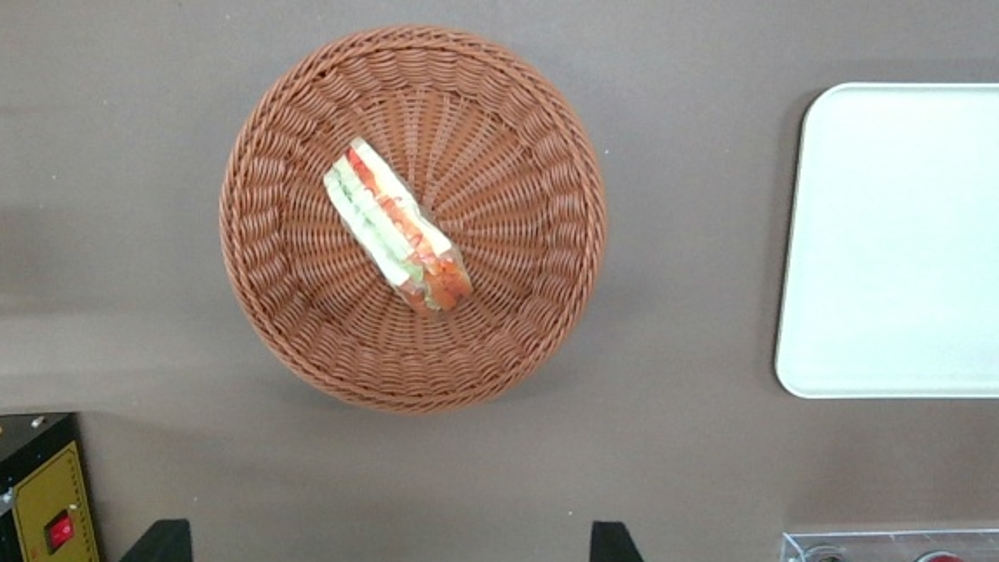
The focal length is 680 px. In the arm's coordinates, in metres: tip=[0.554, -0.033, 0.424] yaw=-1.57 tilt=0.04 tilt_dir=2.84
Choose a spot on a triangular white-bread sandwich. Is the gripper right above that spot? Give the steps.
Triangular white-bread sandwich: at (416, 258)
Going straight down, the gripper lands at: (431, 297)
Offset right in the image ≈ -0.008 m
Offset up in the image ≈ 0.032 m
Image right, in the arm's axes = (cos(yaw), sin(yaw)) = (cos(-1.57), sin(-1.57)) = (0.001, -1.000)
Image up, in the arm's axes = (-sin(yaw), cos(yaw)) = (1.000, 0.001)
Move = offset right · image right + offset up · image up = -0.008 · (0.001, -1.000) + 0.032 · (1.000, 0.001) = (0.032, 0.008) m
Goal = tip + move = (0.554, -0.033) + (0.032, 0.008) = (0.586, -0.025) m
Length of the move = √(0.032² + 0.008²) = 0.033 m
Lined up (within 0.02 m)? 0.033 ≥ 0.02, so no
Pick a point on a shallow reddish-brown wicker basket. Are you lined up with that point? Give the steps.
Shallow reddish-brown wicker basket: at (486, 141)
Going straight down, the gripper lands at: (431, 297)
Offset right in the image ≈ 0.043 m
Offset up in the image ≈ 0.112 m
Image right, in the arm's axes = (cos(yaw), sin(yaw)) = (cos(-1.57), sin(-1.57)) = (0.001, -1.000)
Image up, in the arm's axes = (-sin(yaw), cos(yaw)) = (1.000, 0.001)
Move = offset right · image right + offset up · image up = 0.043 · (0.001, -1.000) + 0.112 · (1.000, 0.001) = (0.112, -0.043) m
Goal = tip + move = (0.554, -0.033) + (0.112, -0.043) = (0.666, -0.076) m
Length of the move = √(0.112² + (-0.043)²) = 0.120 m
Lined up (within 0.02 m)? 0.120 ≥ 0.02, so no
